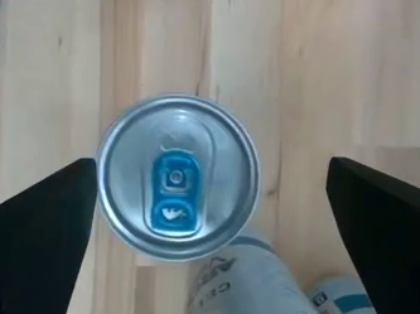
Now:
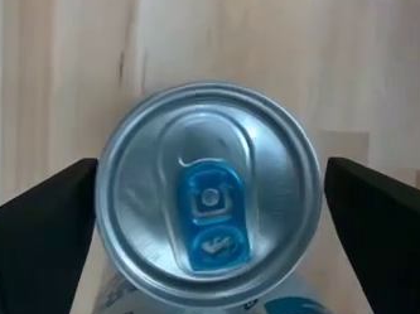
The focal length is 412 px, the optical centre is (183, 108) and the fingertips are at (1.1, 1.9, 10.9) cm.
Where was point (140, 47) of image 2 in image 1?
[213, 77]
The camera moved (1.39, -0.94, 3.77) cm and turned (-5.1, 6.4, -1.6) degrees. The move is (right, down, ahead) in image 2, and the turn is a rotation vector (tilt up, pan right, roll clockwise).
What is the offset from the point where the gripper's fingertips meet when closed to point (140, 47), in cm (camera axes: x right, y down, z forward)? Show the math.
In image 1: (213, 77)
Lens distortion: small
Corrected for the turn = (213, 77) rotated by (5.1, -6.4, 1.6) degrees = (168, 40)
Disparity in x = 168 - 140 = 28 px
Pixels from centre = 168 - 183 = -15 px
Depth = (focal length · move right - pixels from centre · move ahead) / disparity = (412 · 1.39 - (-15) · 3.77) / 28 = (572.68 - (-56.55)) / 28 = 629.23 / 28 = 22.5 cm
Right of the camera = (x - centre x) · depth / focal length = (140 - 183) · 22.5 / 412 = -2.3 cm
Down from the camera = (y - centre y) · depth / focal length = (47 - 108) · 22.5 / 412 = -3.3 cm
Offset = (right, down, depth) - fingertips = (-2.3, -3.3, 22.5) - (1.1, 1.9, 10.9) = (-3.4, -5.2, 11.6) cm
Would the fingertips close on that exact spot? no
